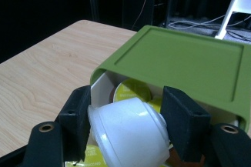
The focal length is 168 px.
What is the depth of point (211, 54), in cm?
19.5
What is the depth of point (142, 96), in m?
0.209
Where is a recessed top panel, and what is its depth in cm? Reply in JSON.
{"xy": [181, 58], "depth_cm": 19.3}
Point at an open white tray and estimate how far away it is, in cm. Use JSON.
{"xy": [101, 87], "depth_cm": 19.5}
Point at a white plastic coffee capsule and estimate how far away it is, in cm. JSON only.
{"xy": [132, 140], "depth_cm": 7.8}
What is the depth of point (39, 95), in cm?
34.6
